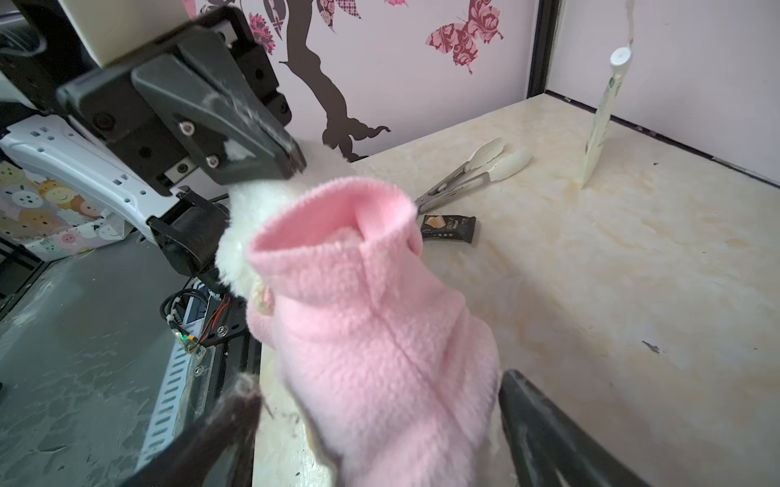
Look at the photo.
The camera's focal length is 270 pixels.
If the gripper were to line up with the small dark wrapper @ column 447, row 227, would it shift left or right?

right

Looking down the gripper's axis, how far ahead of the tips is the small dark wrapper @ column 447, row 227?

310 millimeters

